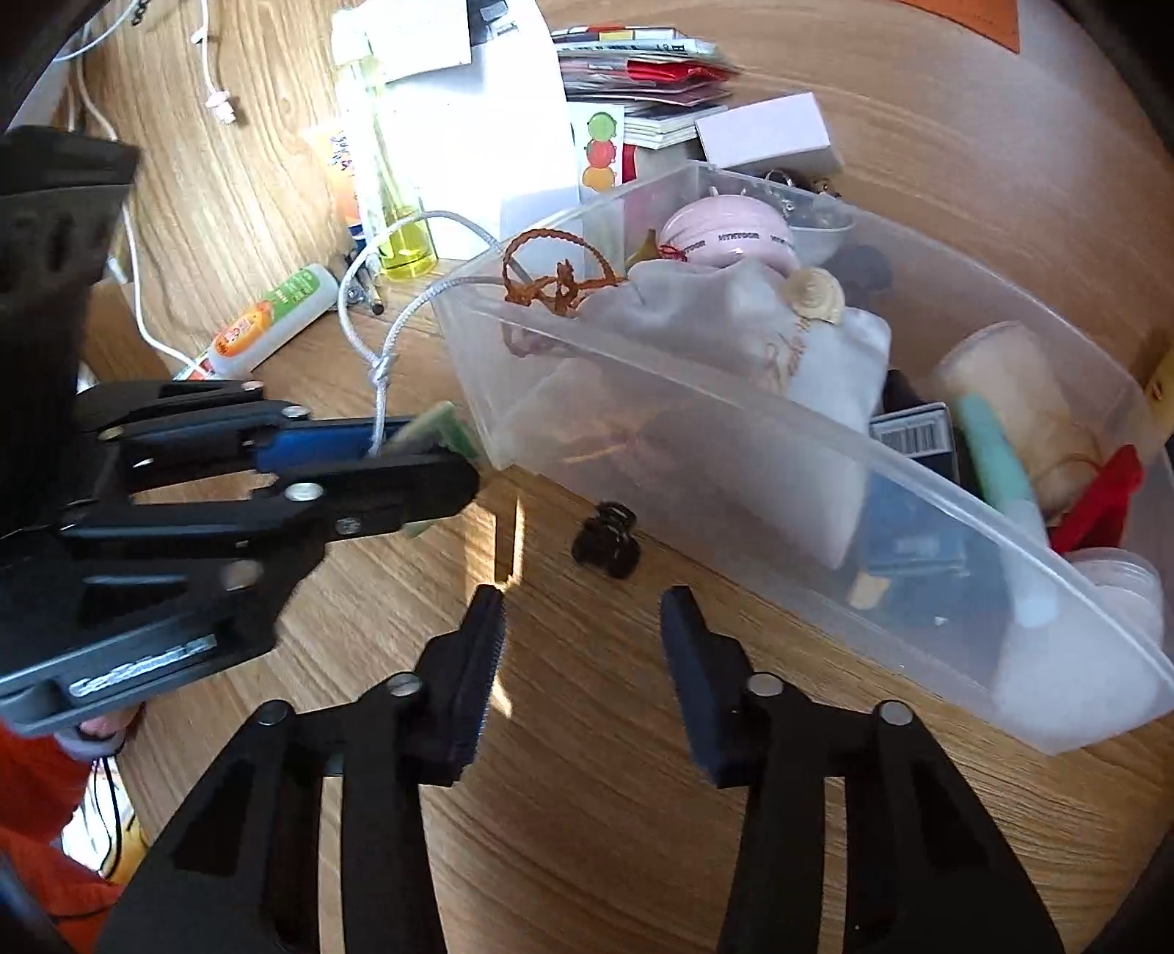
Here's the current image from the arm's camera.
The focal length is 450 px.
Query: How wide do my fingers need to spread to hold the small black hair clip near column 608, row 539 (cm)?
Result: 2.1 cm
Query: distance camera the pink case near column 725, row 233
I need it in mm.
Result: 144 mm
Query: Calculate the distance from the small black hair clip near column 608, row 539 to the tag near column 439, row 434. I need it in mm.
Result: 59 mm
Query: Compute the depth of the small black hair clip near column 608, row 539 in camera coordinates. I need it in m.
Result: 0.134 m
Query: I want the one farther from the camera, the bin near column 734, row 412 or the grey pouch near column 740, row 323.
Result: The grey pouch
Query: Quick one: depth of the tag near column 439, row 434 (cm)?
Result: 12.6 cm
